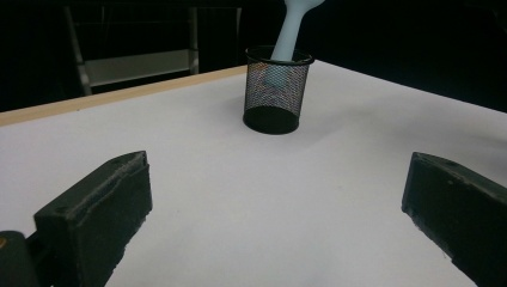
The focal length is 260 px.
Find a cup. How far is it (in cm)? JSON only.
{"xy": [275, 77], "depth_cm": 31.4}
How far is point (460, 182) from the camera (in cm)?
7.1
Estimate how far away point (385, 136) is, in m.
0.385
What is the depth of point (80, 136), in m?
0.312
